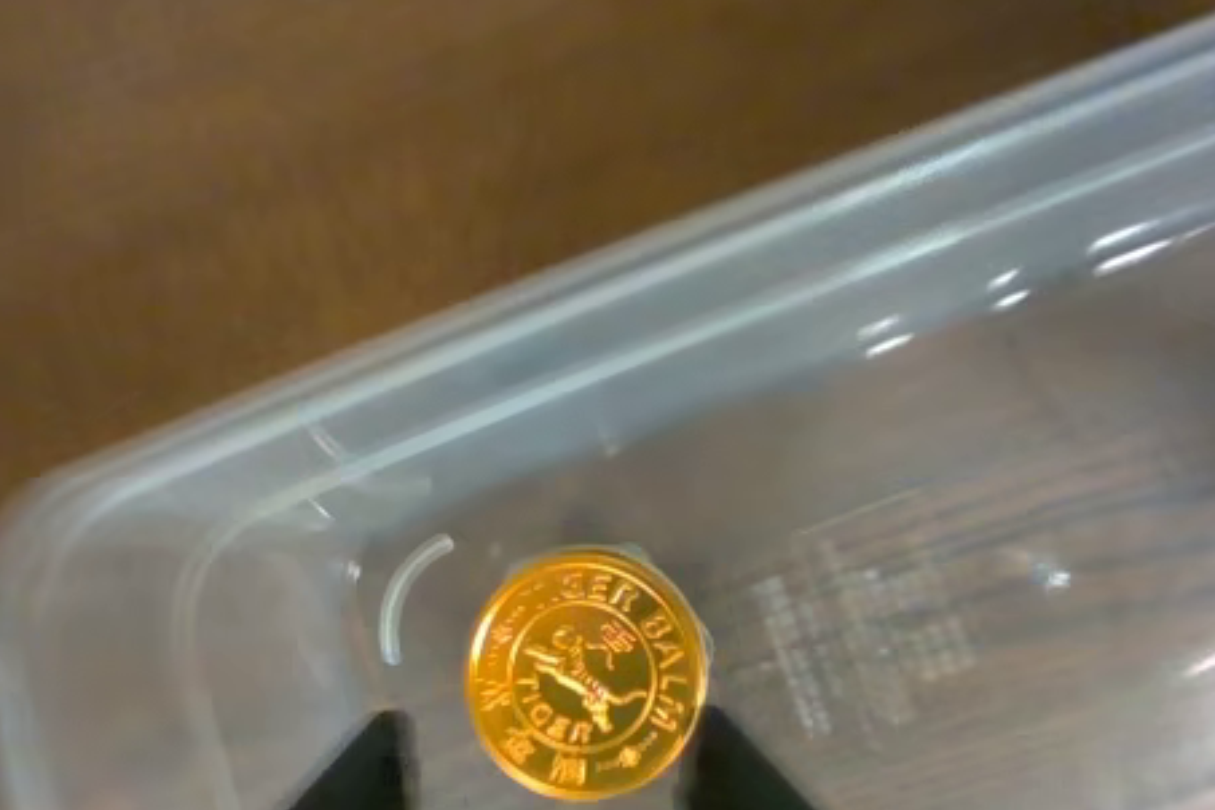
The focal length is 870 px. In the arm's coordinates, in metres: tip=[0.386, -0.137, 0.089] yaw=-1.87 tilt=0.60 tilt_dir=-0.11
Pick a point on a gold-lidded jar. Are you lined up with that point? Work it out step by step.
Gold-lidded jar: at (588, 663)
Where the gripper would land, going straight down: (581, 703)
Offset right in the picture ≈ 0.001 m
Offset up in the picture ≈ 0.006 m
Picture right, in the arm's axes = (cos(yaw), sin(yaw)) = (cos(-1.87), sin(-1.87)) = (-0.295, -0.956)
Picture up, in the arm's axes = (-sin(yaw), cos(yaw)) = (0.956, -0.295)
Move = offset right × picture right + offset up × picture up = 0.001 × (-0.295, -0.956) + 0.006 × (0.956, -0.295) = (0.005, -0.003) m
Target = tip + move = (0.386, -0.137) + (0.005, -0.003) = (0.391, -0.140) m
Distance to move = √(0.005² + (-0.003)²) = 0.006 m
Lined up (within 0.02 m)? 0.006 < 0.02, so yes
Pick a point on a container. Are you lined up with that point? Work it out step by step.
Container: at (974, 400)
Where the gripper would land, going straight down: (581, 703)
Offset right in the picture ≈ 0.083 m
Offset up in the picture ≈ 0.058 m
Picture right, in the arm's axes = (cos(yaw), sin(yaw)) = (cos(-1.87), sin(-1.87)) = (-0.295, -0.956)
Picture up, in the arm's axes = (-sin(yaw), cos(yaw)) = (0.956, -0.295)
Move = offset right × picture right + offset up × picture up = 0.083 × (-0.295, -0.956) + 0.058 × (0.956, -0.295) = (0.031, -0.096) m
Target = tip + move = (0.386, -0.137) + (0.031, -0.096) = (0.417, -0.233) m
Distance to move = √(0.031² + (-0.096)²) = 0.101 m
Lined up (within 0.02 m)? 0.101 ≥ 0.02, so no
